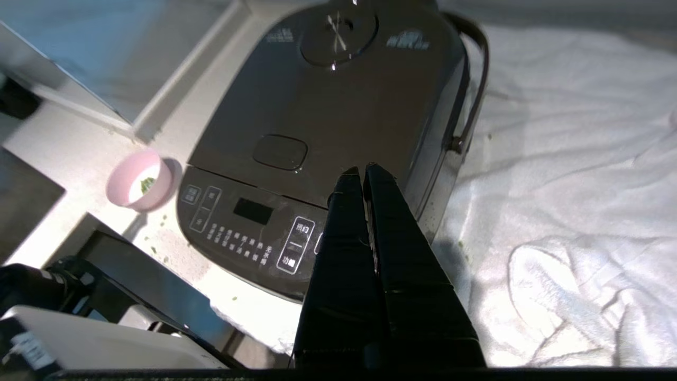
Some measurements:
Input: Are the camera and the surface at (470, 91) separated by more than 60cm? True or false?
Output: False.
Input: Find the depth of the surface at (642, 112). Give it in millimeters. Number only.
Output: 419
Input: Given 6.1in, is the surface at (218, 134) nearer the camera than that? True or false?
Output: False.
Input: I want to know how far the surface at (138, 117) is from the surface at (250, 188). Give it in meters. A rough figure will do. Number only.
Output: 0.52
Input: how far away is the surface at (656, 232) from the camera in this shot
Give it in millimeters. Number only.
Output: 371
